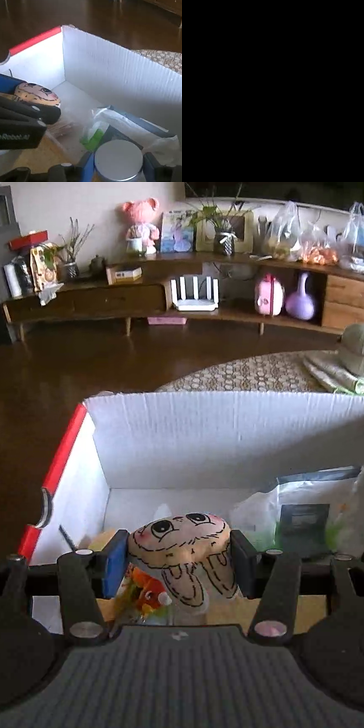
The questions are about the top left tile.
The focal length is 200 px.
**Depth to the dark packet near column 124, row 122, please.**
I'd say 20.5cm.

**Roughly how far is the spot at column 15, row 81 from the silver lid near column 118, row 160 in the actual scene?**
Roughly 13.8cm in a straight line.

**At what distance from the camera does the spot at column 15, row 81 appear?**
Looks like 20.9cm.

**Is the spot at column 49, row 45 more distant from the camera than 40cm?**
Nope.

